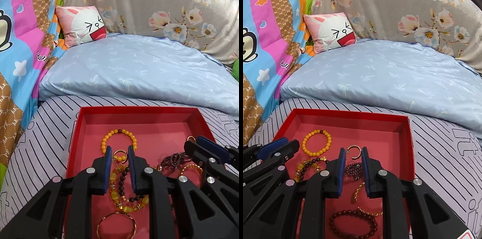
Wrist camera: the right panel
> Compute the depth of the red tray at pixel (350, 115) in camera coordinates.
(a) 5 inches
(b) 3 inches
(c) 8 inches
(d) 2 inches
(c)
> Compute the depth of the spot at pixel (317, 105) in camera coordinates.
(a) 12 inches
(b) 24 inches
(a)
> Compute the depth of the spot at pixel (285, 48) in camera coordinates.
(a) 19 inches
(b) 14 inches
(b)
